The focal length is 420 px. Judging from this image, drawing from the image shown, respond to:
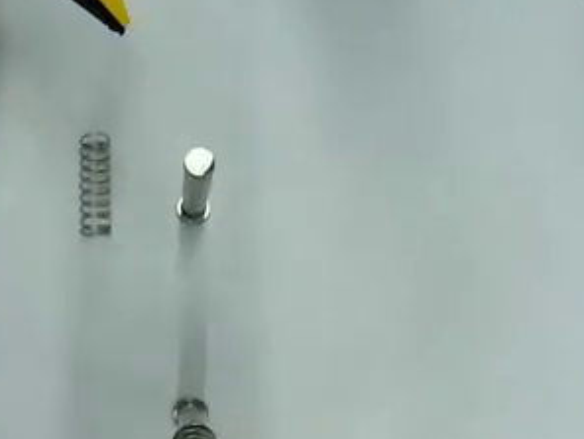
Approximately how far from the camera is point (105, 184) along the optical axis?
0.630 feet

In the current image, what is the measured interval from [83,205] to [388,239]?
0.161 meters

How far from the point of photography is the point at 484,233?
0.252 m

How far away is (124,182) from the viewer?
0.196 m

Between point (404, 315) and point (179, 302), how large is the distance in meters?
0.119

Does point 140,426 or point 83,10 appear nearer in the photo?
point 140,426

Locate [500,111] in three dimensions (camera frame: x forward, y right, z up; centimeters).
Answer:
(29.4, 16.8, 8.8)

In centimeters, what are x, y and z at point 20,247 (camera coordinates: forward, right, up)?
(17.2, -13.0, -1.0)

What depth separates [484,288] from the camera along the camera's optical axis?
0.240m

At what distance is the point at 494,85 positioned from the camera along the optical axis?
11.91 inches

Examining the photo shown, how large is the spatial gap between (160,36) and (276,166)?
10.8 cm

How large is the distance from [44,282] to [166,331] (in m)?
0.064

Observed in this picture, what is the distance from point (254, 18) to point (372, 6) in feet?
0.322

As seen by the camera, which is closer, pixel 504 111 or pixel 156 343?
pixel 156 343

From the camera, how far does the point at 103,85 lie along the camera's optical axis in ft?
0.688

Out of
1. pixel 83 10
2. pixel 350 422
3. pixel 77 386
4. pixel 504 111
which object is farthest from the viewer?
pixel 504 111

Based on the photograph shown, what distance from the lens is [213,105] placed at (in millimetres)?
223

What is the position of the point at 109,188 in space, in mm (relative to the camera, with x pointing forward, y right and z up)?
(192, -89, 17)

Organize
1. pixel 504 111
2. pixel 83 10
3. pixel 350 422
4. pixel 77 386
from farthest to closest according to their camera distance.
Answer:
pixel 504 111 > pixel 83 10 > pixel 350 422 > pixel 77 386

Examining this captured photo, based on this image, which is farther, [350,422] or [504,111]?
[504,111]

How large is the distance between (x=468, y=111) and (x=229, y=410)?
0.831 ft

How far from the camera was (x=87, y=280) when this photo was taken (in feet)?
0.581

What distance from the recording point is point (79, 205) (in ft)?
0.611
